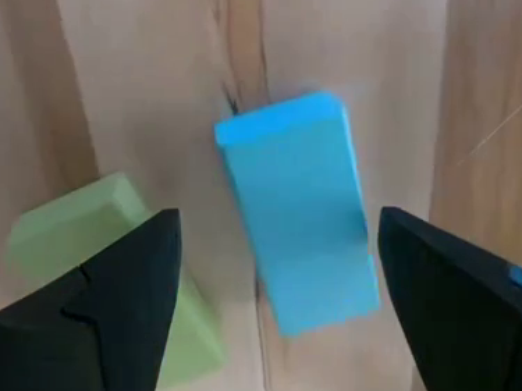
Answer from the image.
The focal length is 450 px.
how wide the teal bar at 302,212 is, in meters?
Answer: About 0.030 m.
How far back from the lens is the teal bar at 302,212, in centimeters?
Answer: About 11.2 cm.
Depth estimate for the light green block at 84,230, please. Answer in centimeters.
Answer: About 10.8 cm.
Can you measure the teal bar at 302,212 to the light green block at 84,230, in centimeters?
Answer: About 5.3 cm.
